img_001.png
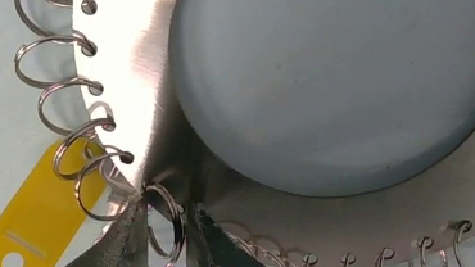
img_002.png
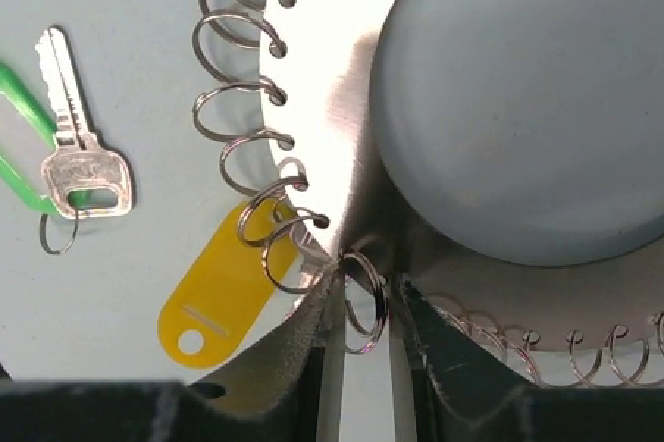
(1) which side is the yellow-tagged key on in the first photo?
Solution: Left
